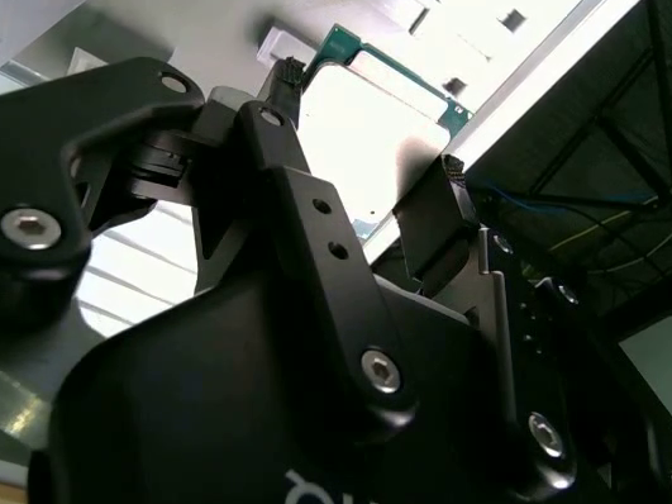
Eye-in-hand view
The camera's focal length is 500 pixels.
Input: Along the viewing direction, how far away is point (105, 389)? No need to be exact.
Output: Approx. 58mm.
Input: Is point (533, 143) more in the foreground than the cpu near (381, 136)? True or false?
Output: False.
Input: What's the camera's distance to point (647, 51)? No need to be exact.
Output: Approx. 1029mm.
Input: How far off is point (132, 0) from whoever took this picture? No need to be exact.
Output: Approx. 219mm.
